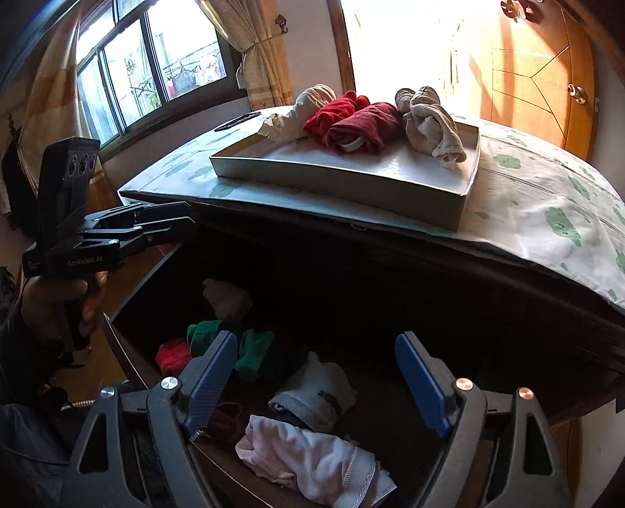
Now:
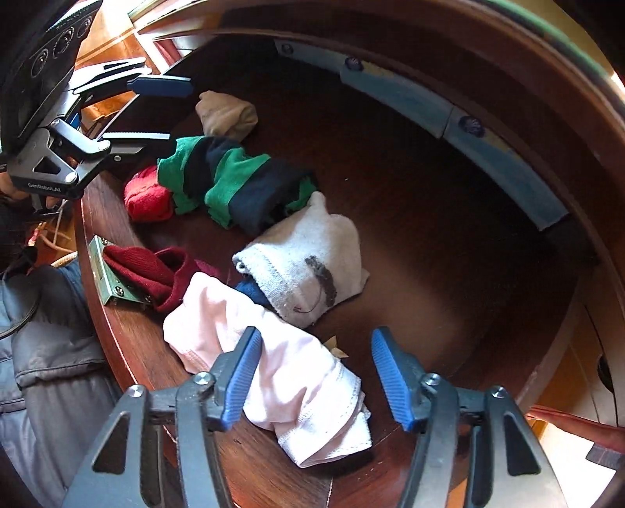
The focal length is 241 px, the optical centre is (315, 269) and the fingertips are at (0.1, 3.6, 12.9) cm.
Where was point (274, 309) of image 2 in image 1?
[307, 426]
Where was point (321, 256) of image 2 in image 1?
[326, 389]
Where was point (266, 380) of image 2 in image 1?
[315, 465]
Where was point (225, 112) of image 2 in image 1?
[231, 299]
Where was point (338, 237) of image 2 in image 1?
[333, 376]
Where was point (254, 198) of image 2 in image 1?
[272, 362]
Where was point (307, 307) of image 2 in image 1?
[326, 420]
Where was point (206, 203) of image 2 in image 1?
[237, 369]
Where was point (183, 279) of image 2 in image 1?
[241, 421]
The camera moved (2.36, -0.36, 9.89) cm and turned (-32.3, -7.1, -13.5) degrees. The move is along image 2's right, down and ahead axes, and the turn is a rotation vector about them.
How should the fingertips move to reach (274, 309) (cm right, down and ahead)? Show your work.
In image 1: (307, 426)
Lens distortion: too large to triangulate
Estimated depth ≈ 13.5 cm
Right of the camera = (x - centre x) * depth / focal length = (274 - 315) * 13.5 / 241 = -2.3 cm
Down from the camera = (y - centre y) * depth / focal length = (309 - 269) * 13.5 / 241 = 2.2 cm
Offset = (right, down, depth) - fingertips = (-2.3, 2.2, 13.5) - (0.1, 3.6, 12.9) = (-2.4, -1.4, 0.6) cm
Between the fingers? maybe
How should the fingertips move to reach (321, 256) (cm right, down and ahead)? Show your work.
In image 1: (326, 389)
Lens distortion: too large to triangulate
Estimated depth ≈ 13.8 cm
Right of the camera = (x - centre x) * depth / focal length = (321 - 315) * 13.8 / 241 = 0.3 cm
Down from the camera = (y - centre y) * depth / focal length = (256 - 269) * 13.8 / 241 = -0.7 cm
Offset = (right, down, depth) - fingertips = (0.3, -0.7, 13.8) - (0.1, 3.6, 12.9) = (0.2, -4.3, 0.9) cm
Between the fingers? no
